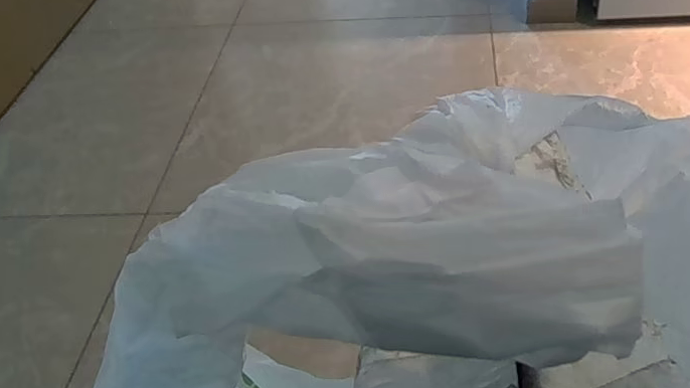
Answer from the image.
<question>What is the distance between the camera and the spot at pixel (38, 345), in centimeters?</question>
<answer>roughly 98.5 centimeters</answer>
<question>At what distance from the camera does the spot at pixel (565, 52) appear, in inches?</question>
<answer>roughly 51.9 inches</answer>
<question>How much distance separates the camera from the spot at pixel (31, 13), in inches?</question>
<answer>roughly 58.7 inches</answer>
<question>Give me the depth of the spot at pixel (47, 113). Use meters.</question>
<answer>roughly 1.402 meters</answer>
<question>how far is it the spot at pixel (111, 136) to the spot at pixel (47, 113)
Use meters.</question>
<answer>roughly 0.184 meters</answer>
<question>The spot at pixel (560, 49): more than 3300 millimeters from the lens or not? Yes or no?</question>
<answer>no</answer>
